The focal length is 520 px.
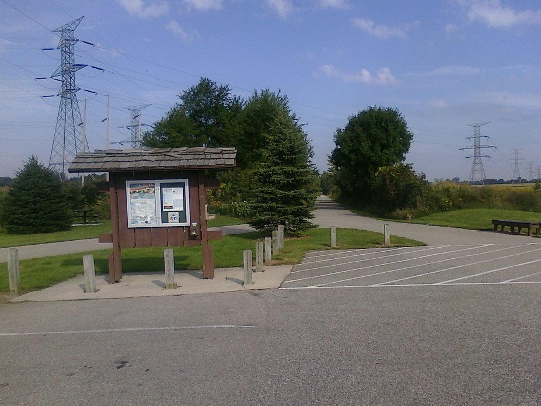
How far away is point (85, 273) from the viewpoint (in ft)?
36.2

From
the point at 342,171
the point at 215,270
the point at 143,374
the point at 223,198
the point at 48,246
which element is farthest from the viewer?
the point at 342,171

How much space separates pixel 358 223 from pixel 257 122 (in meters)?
20.8

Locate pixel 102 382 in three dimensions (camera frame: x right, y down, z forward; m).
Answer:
(-1.74, 1.85, 5.42)

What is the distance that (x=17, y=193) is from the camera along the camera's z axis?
29588 mm

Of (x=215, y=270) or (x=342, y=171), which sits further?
(x=342, y=171)

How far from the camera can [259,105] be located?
161 ft

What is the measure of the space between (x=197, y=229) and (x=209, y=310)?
11.3 feet

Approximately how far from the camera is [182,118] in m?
65.2

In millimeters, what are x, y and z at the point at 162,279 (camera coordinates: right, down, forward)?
(-2567, 1817, 12476)

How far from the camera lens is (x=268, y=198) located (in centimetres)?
2191

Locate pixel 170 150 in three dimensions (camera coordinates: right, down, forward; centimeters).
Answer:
(-233, -123, 1227)

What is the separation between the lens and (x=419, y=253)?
16198mm

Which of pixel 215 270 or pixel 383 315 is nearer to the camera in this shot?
pixel 383 315

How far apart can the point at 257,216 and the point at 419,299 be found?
1320 centimetres

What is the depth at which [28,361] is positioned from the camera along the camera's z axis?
20.5 ft

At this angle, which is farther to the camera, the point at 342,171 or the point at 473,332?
the point at 342,171

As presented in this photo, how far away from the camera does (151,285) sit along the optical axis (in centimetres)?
1163

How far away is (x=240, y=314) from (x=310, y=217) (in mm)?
14116

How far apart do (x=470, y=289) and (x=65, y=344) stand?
7.30 m

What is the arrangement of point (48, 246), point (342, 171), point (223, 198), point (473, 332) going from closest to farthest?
1. point (473, 332)
2. point (48, 246)
3. point (223, 198)
4. point (342, 171)

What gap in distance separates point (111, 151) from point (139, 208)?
1579 mm

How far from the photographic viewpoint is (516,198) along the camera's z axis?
33970 millimetres
